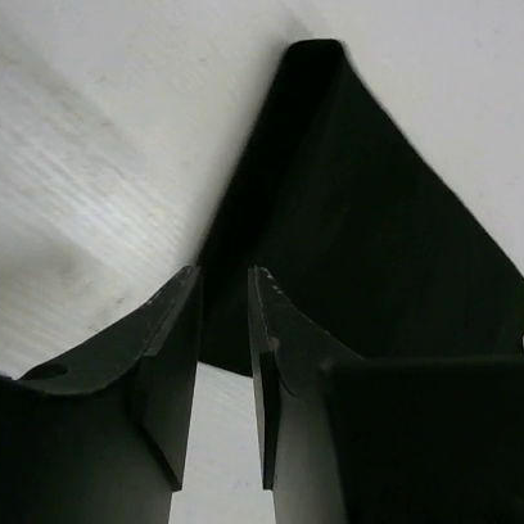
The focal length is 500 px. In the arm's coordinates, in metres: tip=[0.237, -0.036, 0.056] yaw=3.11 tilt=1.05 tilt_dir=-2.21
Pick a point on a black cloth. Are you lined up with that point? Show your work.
Black cloth: at (334, 206)
Where the gripper would land if it went straight down: (131, 259)
Error right in the picture: about 0.120 m
Error up in the picture: about 0.015 m
Picture right, in the arm's axes = (cos(yaw), sin(yaw)) = (cos(3.11), sin(3.11)) = (-1.000, 0.032)
Picture up, in the arm's axes = (-sin(yaw), cos(yaw)) = (-0.032, -1.000)
Move = error right * picture right + error up * picture up = 0.120 * (-1.000, 0.032) + 0.015 * (-0.032, -1.000) = (-0.120, -0.011) m
New position = tip + move = (0.237, -0.036) + (-0.120, -0.011) = (0.117, -0.047) m
Distance to move = sqrt((-0.120)^2 + (-0.011)^2) = 0.121 m
Lined up (within 0.02 m)? 0.121 >= 0.02, so no
